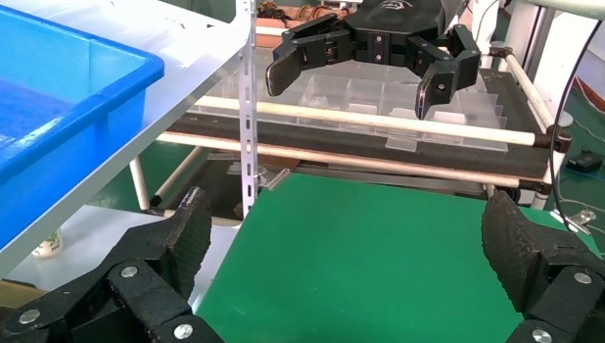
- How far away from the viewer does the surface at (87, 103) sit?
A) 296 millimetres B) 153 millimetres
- A) 296 millimetres
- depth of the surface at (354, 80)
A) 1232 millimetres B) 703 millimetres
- A) 1232 millimetres
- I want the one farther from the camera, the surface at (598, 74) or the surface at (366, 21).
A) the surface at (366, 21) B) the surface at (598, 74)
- B) the surface at (598, 74)
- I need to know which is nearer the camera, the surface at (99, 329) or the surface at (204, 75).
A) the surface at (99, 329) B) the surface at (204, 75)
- A) the surface at (99, 329)
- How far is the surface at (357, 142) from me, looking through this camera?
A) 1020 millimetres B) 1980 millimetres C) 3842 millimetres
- A) 1020 millimetres
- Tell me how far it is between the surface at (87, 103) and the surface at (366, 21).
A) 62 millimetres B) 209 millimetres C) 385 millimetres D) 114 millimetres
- B) 209 millimetres
